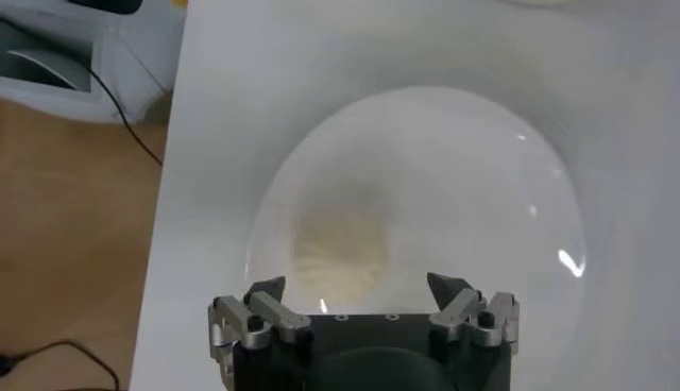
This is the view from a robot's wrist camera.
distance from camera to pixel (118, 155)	0.944 metres
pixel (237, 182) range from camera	0.292 metres
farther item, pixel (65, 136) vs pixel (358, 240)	Pixel (65, 136)
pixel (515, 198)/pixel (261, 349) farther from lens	Pixel (515, 198)
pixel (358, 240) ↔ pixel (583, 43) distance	0.297 metres
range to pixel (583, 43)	0.343 metres
